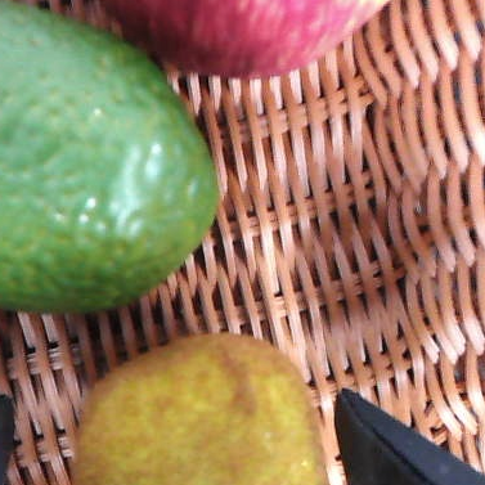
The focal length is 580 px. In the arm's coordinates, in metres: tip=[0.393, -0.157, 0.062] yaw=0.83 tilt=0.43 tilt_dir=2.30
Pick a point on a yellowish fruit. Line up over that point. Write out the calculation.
Yellowish fruit: at (200, 461)
Going straight down, the gripper lands at: (181, 408)
Offset right in the image ≈ 0.001 m
Offset up in the image ≈ -0.006 m
Image right, in the arm's axes = (cos(yaw), sin(yaw)) = (cos(0.83), sin(0.83)) = (0.675, 0.738)
Image up, in the arm's axes = (-sin(yaw), cos(yaw)) = (-0.738, 0.675)
Move = offset right × image right + offset up × image up = 0.001 × (0.675, 0.738) + (-0.006) × (-0.738, 0.675) = (0.005, -0.003) m
Target = tip + move = (0.393, -0.157) + (0.005, -0.003) = (0.398, -0.160) m
Distance to move = √(0.005² + (-0.003)²) = 0.006 m
Lined up to begin with (within 0.02 m)? 0.006 < 0.02, so yes
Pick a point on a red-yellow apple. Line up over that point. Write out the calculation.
Red-yellow apple: at (245, 4)
Going straight down, the gripper lands at: (181, 408)
Offset right in the image ≈ 0.009 m
Offset up in the image ≈ 0.070 m
Image right, in the arm's axes = (cos(yaw), sin(yaw)) = (cos(0.83), sin(0.83)) = (0.675, 0.738)
Image up, in the arm's axes = (-sin(yaw), cos(yaw)) = (-0.738, 0.675)
Move = offset right × image right + offset up × image up = 0.009 × (0.675, 0.738) + 0.070 × (-0.738, 0.675) = (-0.046, 0.054) m
Target = tip + move = (0.393, -0.157) + (-0.046, 0.054) = (0.347, -0.103) m
Distance to move = √((-0.046)² + 0.054²) = 0.071 m
Lined up to begin with (within 0.02 m)? 0.071 ≥ 0.02, so no
